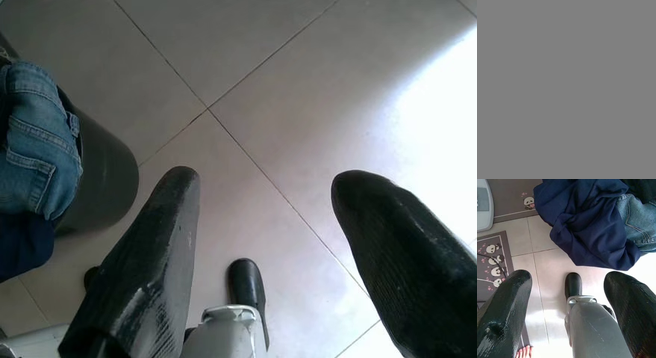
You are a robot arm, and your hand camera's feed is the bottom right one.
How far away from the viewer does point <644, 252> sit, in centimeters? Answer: 35 centimeters
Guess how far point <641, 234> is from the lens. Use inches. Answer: 13 inches
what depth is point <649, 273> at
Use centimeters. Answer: 65 centimeters
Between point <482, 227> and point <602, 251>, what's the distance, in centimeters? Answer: 55 centimeters
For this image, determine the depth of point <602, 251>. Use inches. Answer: 13 inches
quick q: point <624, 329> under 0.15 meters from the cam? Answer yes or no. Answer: Yes
